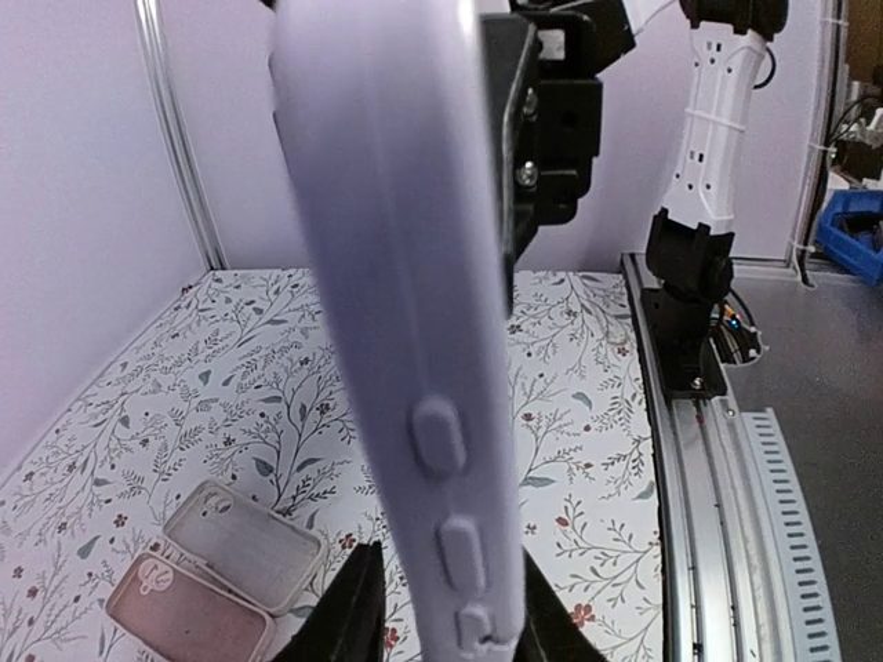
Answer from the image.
Please say distance from gripper finger tip until the beige case at [246, 542]. 31.9cm
What is the projected distance from the fingertips to the pink case at [186, 607] along the approach direction? 9.9cm
Find how much the pink case at [186, 607] is above or below the end effector axis, per the wrist camera. down: 23.3cm
The gripper needs to line up with the pink case at [186, 607]; what side-to-side move does that take? left: 19.4cm
